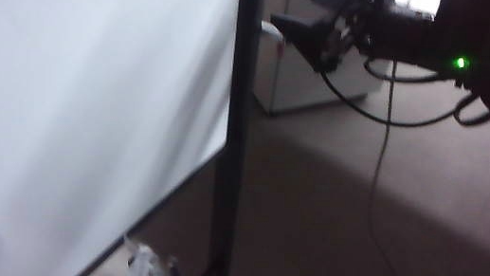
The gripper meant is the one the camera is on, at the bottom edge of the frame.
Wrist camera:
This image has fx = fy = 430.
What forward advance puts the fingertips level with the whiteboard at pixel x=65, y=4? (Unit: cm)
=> 24.1
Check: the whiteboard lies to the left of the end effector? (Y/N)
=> Y
